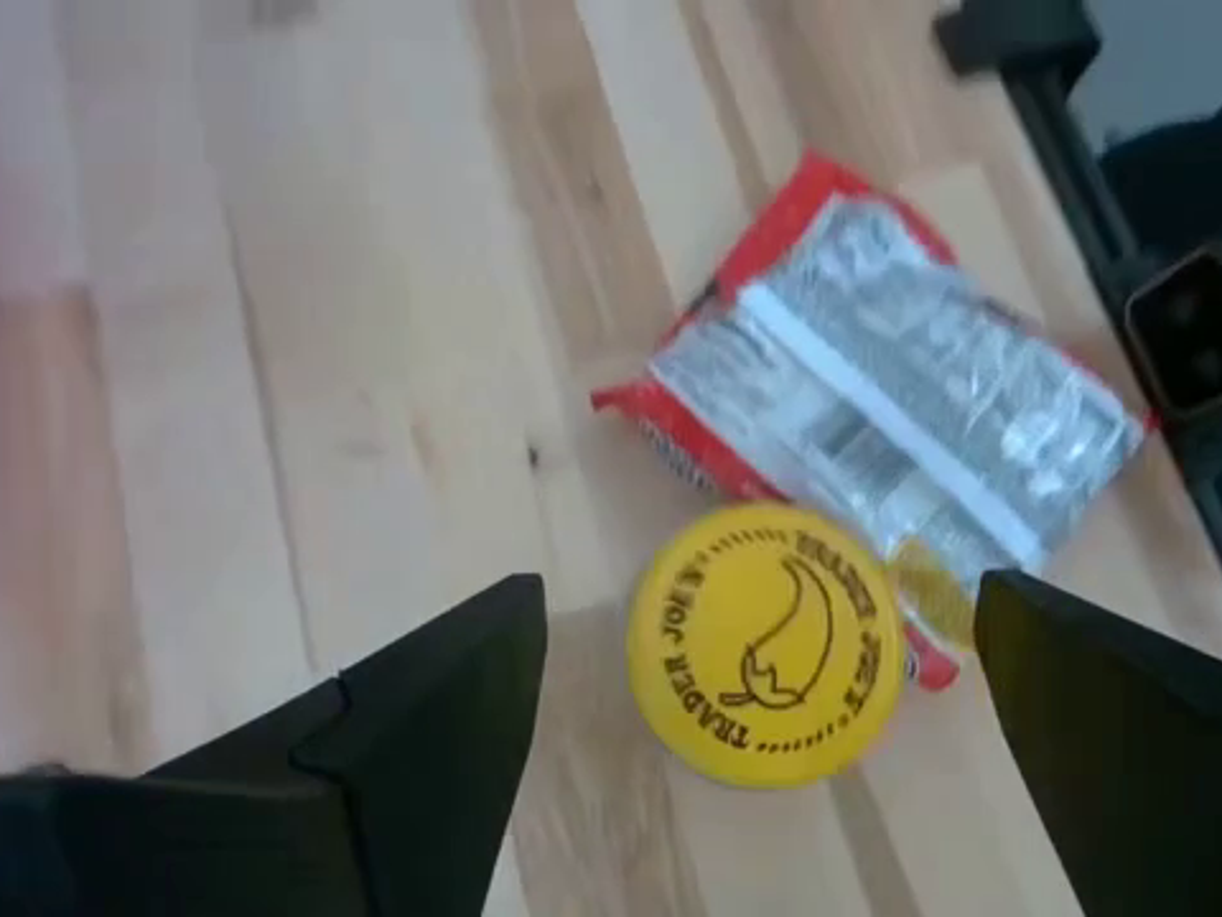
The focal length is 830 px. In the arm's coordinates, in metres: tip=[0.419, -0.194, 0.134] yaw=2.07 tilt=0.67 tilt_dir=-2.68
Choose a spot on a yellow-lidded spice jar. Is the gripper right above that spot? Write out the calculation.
Yellow-lidded spice jar: at (767, 645)
Going straight down, the gripper lands at: (756, 637)
Gap right in the picture: about 0.002 m
Gap up in the picture: about -0.001 m
Picture right, in the arm's axes = (cos(yaw), sin(yaw)) = (cos(2.07), sin(2.07)) = (-0.479, 0.878)
Picture up, in the arm's axes = (-sin(yaw), cos(yaw)) = (-0.878, -0.479)
Move = gap right * picture right + gap up * picture up = 0.002 * (-0.479, 0.878) + (-0.001) * (-0.878, -0.479) = (0.000, 0.002) m
New position = tip + move = (0.419, -0.194) + (0.000, 0.002) = (0.419, -0.192) m
Distance to move = sqrt(0.000^2 + 0.002^2) = 0.002 m
Lined up (within 0.02 m)? 0.002 < 0.02, so yes
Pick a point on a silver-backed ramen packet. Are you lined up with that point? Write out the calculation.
Silver-backed ramen packet: at (871, 406)
Going straight down, the gripper lands at: (756, 637)
Gap right in the picture: about 0.040 m
Gap up in the picture: about 0.072 m
Picture right, in the arm's axes = (cos(yaw), sin(yaw)) = (cos(2.07), sin(2.07)) = (-0.479, 0.878)
Picture up, in the arm's axes = (-sin(yaw), cos(yaw)) = (-0.878, -0.479)
Move = gap right * picture right + gap up * picture up = 0.040 * (-0.479, 0.878) + 0.072 * (-0.878, -0.479) = (-0.082, 0.001) m
New position = tip + move = (0.419, -0.194) + (-0.082, 0.001) = (0.337, -0.193) m
Distance to move = sqrt((-0.082)^2 + 0.001^2) = 0.082 m
Lined up (within 0.02 m)? 0.082 >= 0.02, so no
